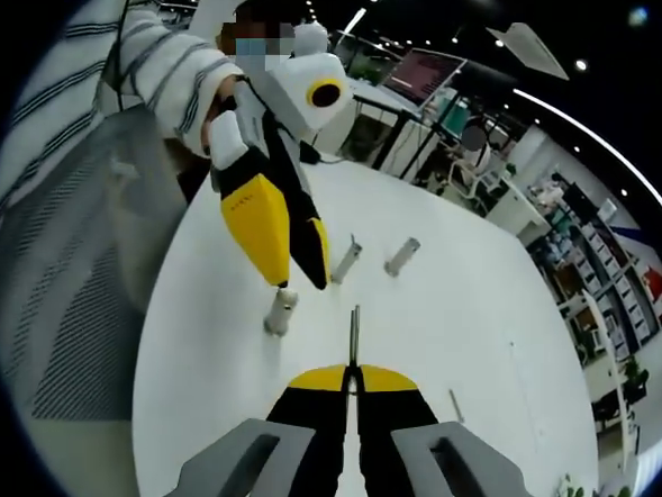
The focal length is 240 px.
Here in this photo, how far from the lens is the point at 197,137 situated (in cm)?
16.5

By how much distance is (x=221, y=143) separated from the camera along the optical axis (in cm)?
10.6

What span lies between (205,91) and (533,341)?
2.383ft

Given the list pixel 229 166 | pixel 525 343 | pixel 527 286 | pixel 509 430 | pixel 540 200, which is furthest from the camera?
pixel 540 200

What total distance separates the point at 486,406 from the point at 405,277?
247mm

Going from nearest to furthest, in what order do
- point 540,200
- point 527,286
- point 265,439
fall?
1. point 265,439
2. point 527,286
3. point 540,200

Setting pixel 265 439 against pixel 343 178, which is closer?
pixel 265 439

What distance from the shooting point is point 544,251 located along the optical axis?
102.25 inches

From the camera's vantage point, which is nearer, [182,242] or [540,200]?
[182,242]

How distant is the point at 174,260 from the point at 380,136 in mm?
2223

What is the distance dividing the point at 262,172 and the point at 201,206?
0.809 ft

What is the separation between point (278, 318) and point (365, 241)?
0.720ft

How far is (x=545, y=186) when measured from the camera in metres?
2.98

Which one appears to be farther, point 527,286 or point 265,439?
point 527,286

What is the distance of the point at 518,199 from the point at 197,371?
11.616 ft

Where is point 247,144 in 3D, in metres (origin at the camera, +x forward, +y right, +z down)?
(0.109, -0.043, -0.053)

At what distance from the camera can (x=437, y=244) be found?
47.0 cm

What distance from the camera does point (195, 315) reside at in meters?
0.20

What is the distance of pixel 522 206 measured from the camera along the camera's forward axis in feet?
7.77

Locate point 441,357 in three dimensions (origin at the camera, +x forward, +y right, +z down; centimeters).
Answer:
(27.5, 14.9, 14.7)

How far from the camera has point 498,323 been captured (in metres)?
0.37

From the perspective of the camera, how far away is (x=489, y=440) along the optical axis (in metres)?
0.19

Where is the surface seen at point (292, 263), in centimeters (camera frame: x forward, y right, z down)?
(29.5, -4.8, 1.9)
